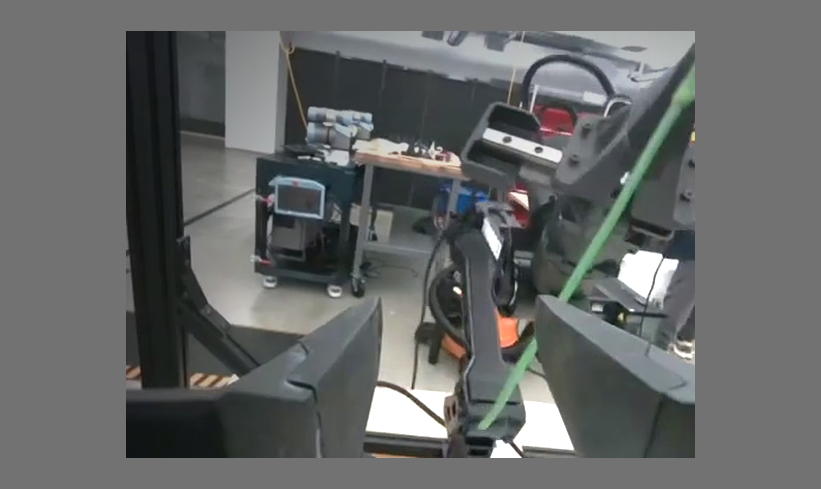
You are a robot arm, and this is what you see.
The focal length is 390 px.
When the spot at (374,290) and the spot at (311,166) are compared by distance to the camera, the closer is the spot at (311,166).
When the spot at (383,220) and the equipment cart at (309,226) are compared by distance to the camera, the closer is the equipment cart at (309,226).
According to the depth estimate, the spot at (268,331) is 2.11 m from the camera.
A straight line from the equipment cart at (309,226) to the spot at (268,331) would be 0.78 m long.
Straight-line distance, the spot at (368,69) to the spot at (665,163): 3.89 m.
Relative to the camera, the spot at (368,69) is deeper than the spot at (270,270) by 1.09 m.
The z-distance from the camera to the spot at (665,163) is 0.17 m.
